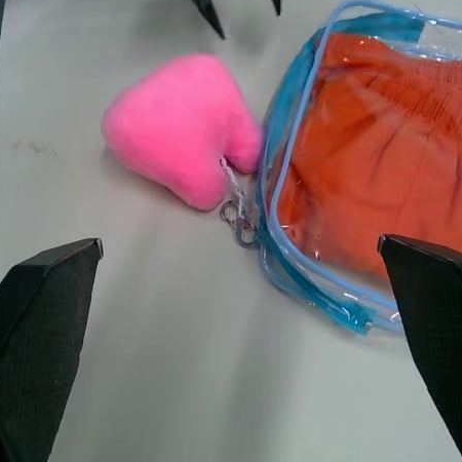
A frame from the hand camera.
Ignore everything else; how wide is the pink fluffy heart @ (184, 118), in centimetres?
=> 8.0cm
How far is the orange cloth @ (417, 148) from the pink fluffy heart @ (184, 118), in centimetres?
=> 14.9cm
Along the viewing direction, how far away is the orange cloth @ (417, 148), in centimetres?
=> 25.7cm
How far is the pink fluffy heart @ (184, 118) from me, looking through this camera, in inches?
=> 9.1in
